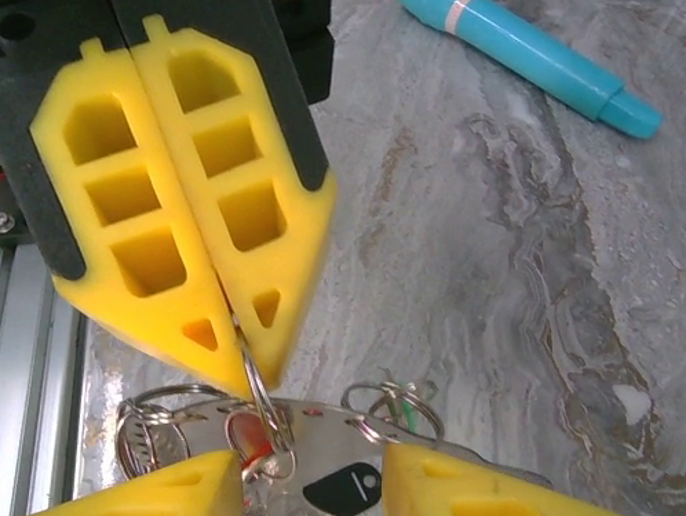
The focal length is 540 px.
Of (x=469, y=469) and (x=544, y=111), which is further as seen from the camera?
(x=544, y=111)

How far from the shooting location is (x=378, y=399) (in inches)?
11.11

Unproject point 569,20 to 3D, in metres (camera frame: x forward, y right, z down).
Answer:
(0.483, 0.197, -0.207)

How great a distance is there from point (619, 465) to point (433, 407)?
95mm

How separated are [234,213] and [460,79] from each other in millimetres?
382

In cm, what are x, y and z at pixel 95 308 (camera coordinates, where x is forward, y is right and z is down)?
(8.5, -4.0, 0.8)

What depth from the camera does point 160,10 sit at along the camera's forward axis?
0.293 ft

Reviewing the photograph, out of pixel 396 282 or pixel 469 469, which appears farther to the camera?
pixel 396 282

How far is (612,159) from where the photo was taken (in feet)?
1.287

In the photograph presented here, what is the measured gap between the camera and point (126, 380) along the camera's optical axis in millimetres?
284

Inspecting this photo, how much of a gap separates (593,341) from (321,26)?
0.252 meters

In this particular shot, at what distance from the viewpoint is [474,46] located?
1.458 feet

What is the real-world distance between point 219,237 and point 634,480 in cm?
27.0

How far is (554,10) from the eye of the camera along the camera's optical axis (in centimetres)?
49.1

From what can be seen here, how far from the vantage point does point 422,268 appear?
33.4 centimetres

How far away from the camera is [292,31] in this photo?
0.136m

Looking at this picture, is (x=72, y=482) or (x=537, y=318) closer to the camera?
(x=72, y=482)
